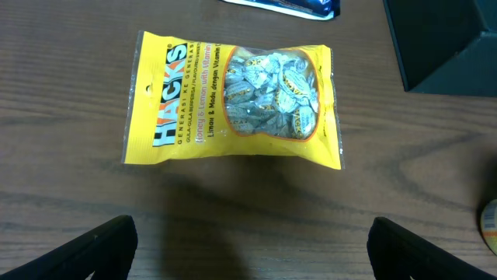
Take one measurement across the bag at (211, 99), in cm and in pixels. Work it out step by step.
Real size ≈ 16.5 cm
Edges: (129, 97), (334, 102)
Size in the image = √((334 − 129)² + (102 − 97)²) = 205 px
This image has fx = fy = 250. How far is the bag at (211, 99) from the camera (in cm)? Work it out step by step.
Distance = focal length × real size / size in the image = 250 × 16.5 / 205 = 20.1 cm
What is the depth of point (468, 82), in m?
0.22
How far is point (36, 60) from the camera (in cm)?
22.1
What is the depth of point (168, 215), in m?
0.19
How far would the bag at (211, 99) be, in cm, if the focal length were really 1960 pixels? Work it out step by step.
Distance = focal length × real size / size in the image = 1960 × 16.5 / 205 = 157.8 cm
